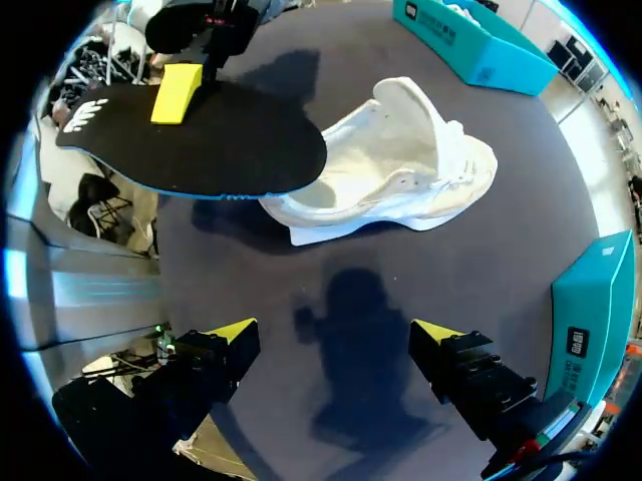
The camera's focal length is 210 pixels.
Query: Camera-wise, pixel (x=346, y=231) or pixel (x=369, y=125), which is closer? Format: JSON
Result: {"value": "pixel (x=369, y=125)"}
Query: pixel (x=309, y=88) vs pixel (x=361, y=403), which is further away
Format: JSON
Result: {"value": "pixel (x=309, y=88)"}
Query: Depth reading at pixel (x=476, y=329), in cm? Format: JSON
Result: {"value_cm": 22.4}
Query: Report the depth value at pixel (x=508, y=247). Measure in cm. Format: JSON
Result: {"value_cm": 23.1}
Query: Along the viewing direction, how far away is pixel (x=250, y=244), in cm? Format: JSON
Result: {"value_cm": 26.3}
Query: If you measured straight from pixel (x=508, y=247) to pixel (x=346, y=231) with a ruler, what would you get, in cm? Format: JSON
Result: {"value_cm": 23.9}
